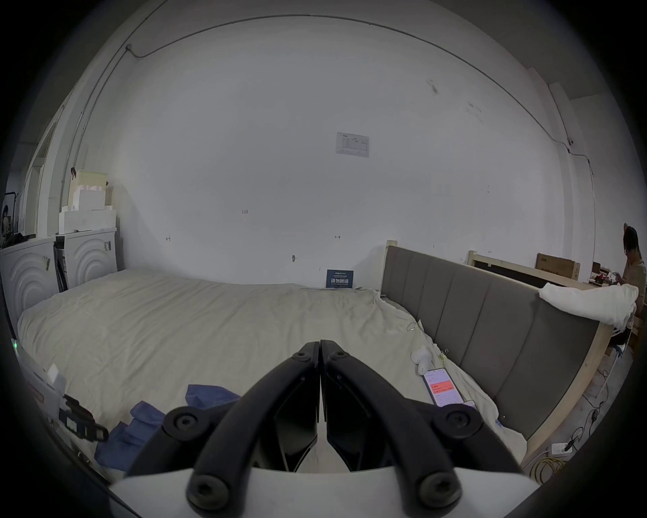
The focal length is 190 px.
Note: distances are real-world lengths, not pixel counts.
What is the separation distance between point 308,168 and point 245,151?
1.445 ft

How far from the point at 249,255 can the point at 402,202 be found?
42.40 inches

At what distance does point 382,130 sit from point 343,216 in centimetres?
69.6

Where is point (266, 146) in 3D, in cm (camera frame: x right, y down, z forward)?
(-37.3, -73.0, 107.1)

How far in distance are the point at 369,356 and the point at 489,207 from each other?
1715mm

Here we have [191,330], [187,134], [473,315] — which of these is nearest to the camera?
[473,315]

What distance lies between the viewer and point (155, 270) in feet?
3.696

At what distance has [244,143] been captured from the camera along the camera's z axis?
3.447 feet

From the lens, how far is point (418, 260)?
2.520 ft

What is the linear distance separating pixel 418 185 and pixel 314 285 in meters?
1.000

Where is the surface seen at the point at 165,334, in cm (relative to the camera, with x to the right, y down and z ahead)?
(-54.1, 25.5, 47.4)

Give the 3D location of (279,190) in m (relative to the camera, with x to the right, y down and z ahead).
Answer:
(-0.277, -0.430, 1.130)

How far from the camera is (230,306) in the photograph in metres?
0.786

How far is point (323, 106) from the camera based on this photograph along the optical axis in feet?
3.428

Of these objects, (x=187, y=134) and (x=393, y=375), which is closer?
(x=393, y=375)

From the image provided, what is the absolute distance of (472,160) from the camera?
3.851 ft

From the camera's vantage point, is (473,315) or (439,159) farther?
(439,159)

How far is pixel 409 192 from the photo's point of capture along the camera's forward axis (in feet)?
3.902

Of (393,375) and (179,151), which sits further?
(179,151)

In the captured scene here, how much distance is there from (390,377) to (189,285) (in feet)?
3.678

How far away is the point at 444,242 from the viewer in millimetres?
1271

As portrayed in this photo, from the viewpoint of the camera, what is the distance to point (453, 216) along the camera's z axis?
1.243 m

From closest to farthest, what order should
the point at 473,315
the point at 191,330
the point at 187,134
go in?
1. the point at 473,315
2. the point at 191,330
3. the point at 187,134
